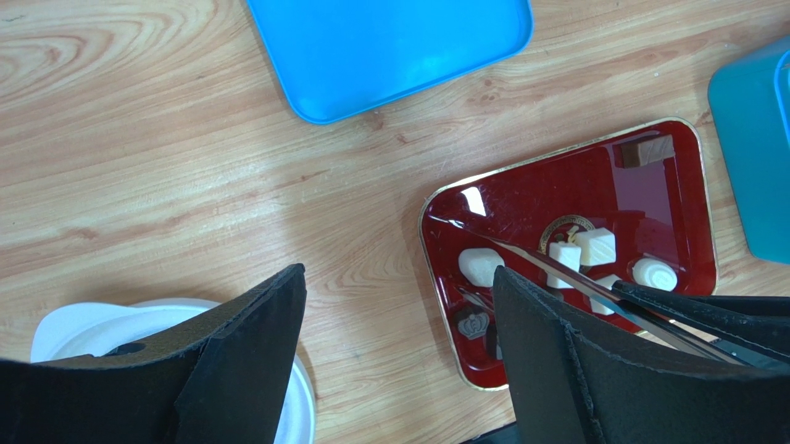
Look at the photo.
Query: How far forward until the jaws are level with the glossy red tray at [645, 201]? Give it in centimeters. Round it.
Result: 15
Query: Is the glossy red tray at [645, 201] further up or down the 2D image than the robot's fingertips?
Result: up
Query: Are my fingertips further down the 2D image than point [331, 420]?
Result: no
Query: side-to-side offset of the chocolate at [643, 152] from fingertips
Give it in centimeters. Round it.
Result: right 19
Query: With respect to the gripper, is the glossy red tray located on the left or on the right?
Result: right
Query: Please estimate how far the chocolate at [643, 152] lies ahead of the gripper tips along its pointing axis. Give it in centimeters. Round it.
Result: 16
